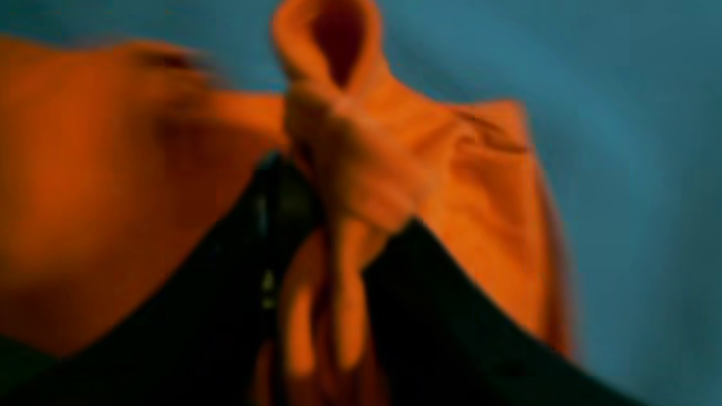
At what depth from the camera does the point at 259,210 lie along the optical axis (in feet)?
0.29

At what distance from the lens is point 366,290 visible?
8.9 centimetres

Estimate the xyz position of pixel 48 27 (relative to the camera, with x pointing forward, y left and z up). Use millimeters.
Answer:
(201, 152, 85)

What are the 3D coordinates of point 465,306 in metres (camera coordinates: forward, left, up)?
(0.069, -0.016, -0.016)

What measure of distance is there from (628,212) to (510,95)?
0.07m

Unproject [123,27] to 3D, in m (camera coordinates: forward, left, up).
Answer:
(0.198, 0.112, 0.083)

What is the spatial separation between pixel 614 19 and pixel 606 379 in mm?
143

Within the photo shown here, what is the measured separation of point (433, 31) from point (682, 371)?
0.550 ft

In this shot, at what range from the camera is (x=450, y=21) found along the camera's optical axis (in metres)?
0.19

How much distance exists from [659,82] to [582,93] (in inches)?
1.12

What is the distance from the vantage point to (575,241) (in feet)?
0.61

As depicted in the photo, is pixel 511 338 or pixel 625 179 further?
pixel 625 179

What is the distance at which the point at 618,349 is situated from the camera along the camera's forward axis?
184 mm

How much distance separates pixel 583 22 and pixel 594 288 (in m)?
0.11

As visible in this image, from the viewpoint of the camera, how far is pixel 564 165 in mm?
187

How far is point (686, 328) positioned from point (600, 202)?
0.191 feet

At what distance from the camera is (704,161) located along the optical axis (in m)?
0.18

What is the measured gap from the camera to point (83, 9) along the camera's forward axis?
0.20 meters

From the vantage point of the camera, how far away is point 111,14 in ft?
0.65
